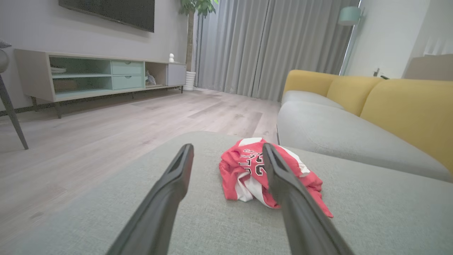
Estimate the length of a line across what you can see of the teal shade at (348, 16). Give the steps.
Real size ≈ 29.5 cm
Edges: (339, 16), (360, 16)
Apparent size = 360 − 339 = 21 px
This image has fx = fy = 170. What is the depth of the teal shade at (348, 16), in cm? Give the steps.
Distance = focal length × real size / apparent size = 170 × 29.5 / 21 = 238.8 cm
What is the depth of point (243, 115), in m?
2.229
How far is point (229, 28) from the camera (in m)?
3.479
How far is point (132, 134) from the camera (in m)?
1.274
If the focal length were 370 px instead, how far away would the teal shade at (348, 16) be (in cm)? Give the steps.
Distance = focal length × real size / apparent size = 370 × 29.5 / 21 = 519.8 cm
